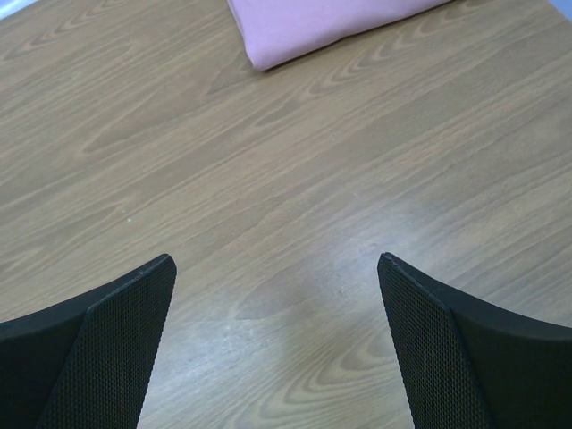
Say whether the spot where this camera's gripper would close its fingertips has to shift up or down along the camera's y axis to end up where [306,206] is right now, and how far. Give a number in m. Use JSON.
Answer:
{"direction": "up", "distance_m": 0.027}

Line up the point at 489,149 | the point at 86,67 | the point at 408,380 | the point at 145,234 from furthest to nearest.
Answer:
the point at 86,67 > the point at 145,234 > the point at 489,149 > the point at 408,380

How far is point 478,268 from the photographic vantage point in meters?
0.252

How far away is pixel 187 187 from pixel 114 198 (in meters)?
0.069

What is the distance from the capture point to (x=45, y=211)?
324 millimetres

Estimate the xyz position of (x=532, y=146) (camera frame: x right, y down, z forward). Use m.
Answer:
(0.192, -0.055, 0.273)

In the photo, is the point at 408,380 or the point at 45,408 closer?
the point at 45,408

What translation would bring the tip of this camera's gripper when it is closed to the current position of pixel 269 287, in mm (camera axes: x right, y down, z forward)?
(-9, 35, 122)

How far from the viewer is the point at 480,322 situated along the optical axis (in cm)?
7.6

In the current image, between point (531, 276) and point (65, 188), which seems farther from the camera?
point (65, 188)

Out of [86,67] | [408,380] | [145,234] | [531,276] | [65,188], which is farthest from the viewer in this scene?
[86,67]

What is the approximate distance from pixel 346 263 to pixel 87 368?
0.673ft

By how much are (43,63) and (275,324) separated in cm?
38.1

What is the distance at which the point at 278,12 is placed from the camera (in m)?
0.315

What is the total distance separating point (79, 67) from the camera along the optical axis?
1.220 ft

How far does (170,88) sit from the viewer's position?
344 millimetres

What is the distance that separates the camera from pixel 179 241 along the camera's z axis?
0.965 feet

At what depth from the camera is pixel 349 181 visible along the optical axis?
11.31 inches

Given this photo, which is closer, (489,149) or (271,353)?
(271,353)

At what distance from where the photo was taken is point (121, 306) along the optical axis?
10.3cm

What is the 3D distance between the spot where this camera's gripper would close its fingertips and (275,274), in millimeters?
127

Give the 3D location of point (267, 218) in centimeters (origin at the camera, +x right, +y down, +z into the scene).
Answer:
(-1.7, 0.2, 28.8)

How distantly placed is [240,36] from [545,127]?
286mm

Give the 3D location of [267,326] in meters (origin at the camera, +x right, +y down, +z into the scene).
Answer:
(-0.016, 0.083, 0.263)

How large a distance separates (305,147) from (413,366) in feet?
0.727

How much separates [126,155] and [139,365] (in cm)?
26.0

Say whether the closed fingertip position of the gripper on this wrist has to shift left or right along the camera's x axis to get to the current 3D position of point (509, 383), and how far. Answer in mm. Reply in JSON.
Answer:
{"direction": "right", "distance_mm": 45}
